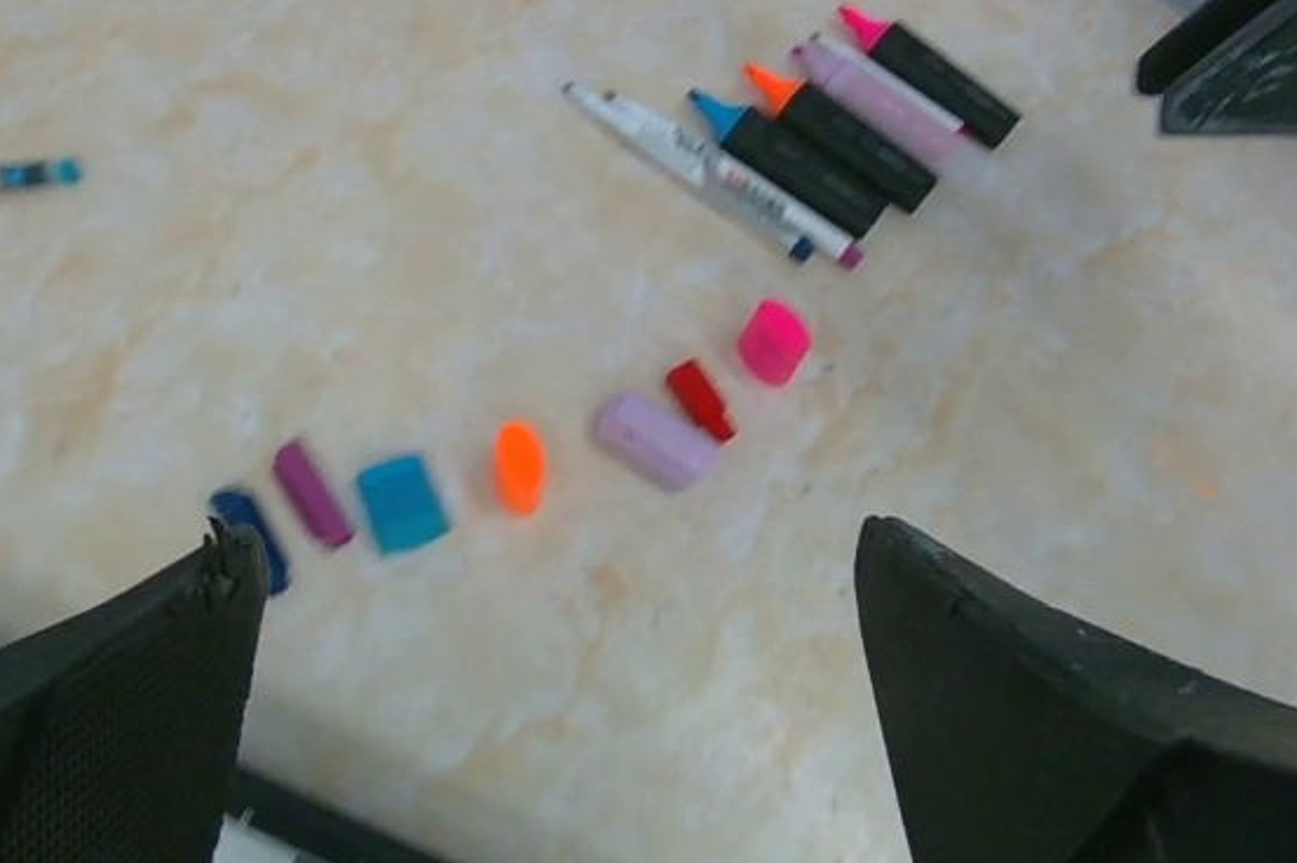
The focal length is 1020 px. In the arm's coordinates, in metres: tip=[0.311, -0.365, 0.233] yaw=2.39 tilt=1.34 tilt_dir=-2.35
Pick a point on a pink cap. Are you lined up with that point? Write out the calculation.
Pink cap: pixel (775, 341)
Going straight down, the gripper lands at: (503, 755)
Error right in the picture ≈ 0.097 m
Error up in the picture ≈ 0.147 m
Picture right, in the arm's axes = (cos(yaw), sin(yaw)) = (cos(2.39), sin(2.39)) = (-0.731, 0.683)
Picture up, in the arm's axes = (-sin(yaw), cos(yaw)) = (-0.683, -0.731)
Move = error right · picture right + error up · picture up = 0.097 · (-0.731, 0.683) + 0.147 · (-0.683, -0.731) = (-0.171, -0.041) m
Goal = tip + move = (0.311, -0.365) + (-0.171, -0.041) = (0.140, -0.406) m
Length of the move = √((-0.171)² + (-0.041)²) = 0.176 m
Lined up (within 0.02 m)? 0.176 ≥ 0.02, so no
